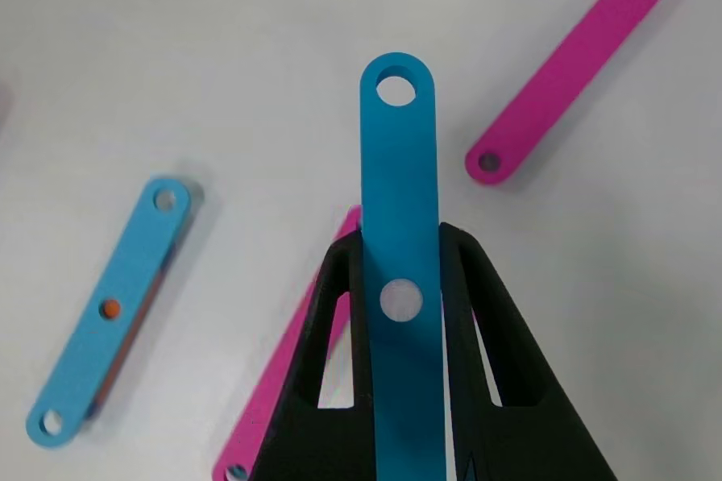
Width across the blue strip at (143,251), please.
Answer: 20 millimetres
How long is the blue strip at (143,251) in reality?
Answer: 117 millimetres
